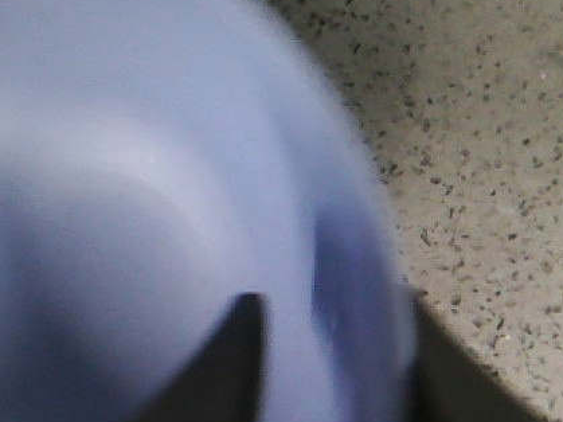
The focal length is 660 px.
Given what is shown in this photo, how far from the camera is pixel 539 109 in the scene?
0.546 feet

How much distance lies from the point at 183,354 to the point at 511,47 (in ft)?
0.397

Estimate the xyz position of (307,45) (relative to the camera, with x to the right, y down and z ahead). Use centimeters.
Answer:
(0.7, -4.4, 17.1)

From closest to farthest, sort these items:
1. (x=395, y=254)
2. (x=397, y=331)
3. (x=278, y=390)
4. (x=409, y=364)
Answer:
(x=409, y=364)
(x=397, y=331)
(x=278, y=390)
(x=395, y=254)

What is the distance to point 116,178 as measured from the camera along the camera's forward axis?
0.559ft

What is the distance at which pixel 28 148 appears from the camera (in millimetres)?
169

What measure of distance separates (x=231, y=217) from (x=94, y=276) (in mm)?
39

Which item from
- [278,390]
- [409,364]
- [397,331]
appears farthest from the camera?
[278,390]

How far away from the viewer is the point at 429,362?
96mm

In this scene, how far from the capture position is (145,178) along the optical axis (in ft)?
0.557

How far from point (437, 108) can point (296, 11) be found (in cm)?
4.5

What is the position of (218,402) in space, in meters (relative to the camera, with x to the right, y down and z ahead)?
(-0.008, 0.025, 0.091)

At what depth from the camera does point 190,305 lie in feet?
0.564

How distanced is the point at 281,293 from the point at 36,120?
7.4 centimetres

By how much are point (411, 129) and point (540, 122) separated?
34 mm

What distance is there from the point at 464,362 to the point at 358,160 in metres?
0.087

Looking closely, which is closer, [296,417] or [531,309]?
[296,417]

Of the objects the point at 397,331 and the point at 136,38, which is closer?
the point at 397,331

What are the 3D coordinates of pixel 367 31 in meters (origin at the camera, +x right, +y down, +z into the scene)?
(0.023, -0.047, 0.169)

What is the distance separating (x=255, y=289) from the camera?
6.45 inches

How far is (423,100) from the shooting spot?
0.169 metres

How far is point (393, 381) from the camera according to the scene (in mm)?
111
